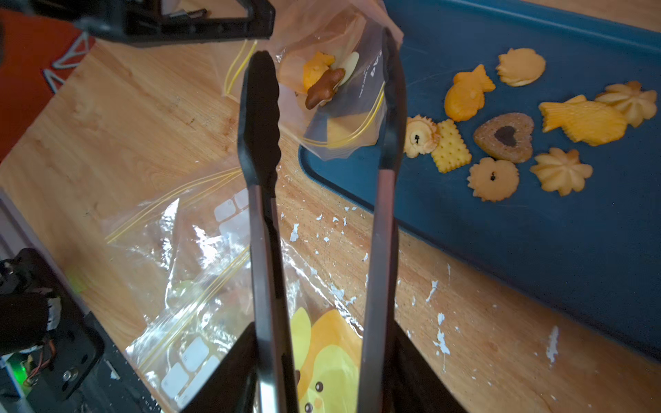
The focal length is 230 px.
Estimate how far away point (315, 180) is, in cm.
26.1
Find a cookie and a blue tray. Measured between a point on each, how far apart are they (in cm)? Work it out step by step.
Cookie: pixel (503, 138), depth ≈ 23.1 cm
Blue tray: pixel (572, 248), depth ≈ 21.0 cm
Offset across the image ≈ 10.9 cm
Depth offset = 23.1 − 21.0 = 2.1 cm
Total distance = √(offset across the image² + depth offset²) = √(10.9² + 2.1²) = 11.1 cm
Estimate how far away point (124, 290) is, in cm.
29.1
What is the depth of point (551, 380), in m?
0.198
